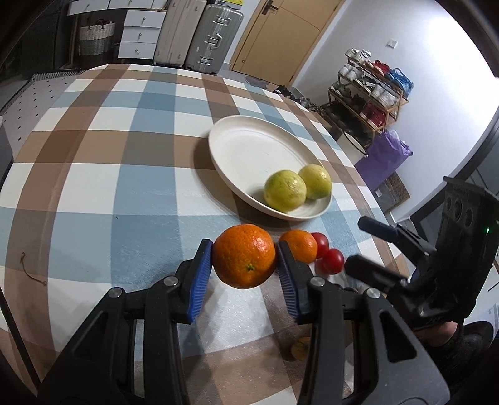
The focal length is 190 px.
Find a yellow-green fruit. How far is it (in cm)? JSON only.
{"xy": [284, 193], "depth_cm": 19.6}
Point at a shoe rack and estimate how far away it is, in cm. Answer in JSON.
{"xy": [392, 116], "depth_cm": 112.9}
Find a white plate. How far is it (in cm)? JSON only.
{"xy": [248, 148], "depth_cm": 28.3}
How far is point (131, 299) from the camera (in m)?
0.066
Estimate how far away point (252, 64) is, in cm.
197.1
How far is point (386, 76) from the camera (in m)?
0.955
